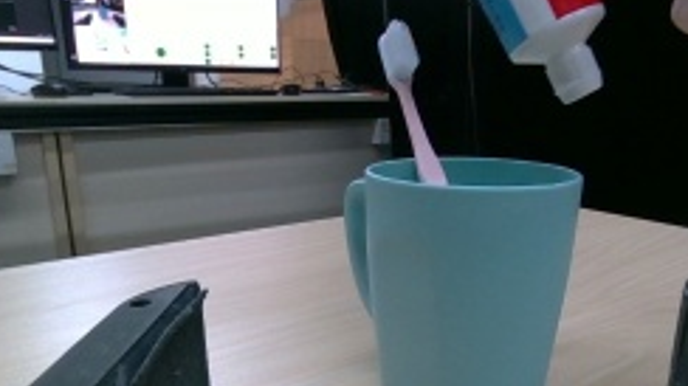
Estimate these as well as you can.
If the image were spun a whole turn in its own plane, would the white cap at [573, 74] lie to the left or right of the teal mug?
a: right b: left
a
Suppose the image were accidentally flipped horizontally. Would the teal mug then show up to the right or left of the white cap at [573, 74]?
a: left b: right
b
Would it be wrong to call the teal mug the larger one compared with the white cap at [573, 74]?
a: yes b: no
b
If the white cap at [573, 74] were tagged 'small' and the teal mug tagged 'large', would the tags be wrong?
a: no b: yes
a
